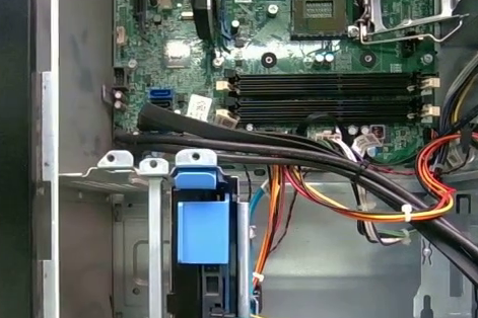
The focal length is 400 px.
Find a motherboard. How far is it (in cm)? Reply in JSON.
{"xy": [334, 60], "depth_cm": 30.3}
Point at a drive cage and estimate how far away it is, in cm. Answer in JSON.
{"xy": [116, 162], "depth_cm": 17.1}
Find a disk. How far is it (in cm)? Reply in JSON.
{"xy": [203, 227], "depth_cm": 16.9}
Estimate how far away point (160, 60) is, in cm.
31.0
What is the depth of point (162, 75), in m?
0.31
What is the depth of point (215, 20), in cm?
28.3
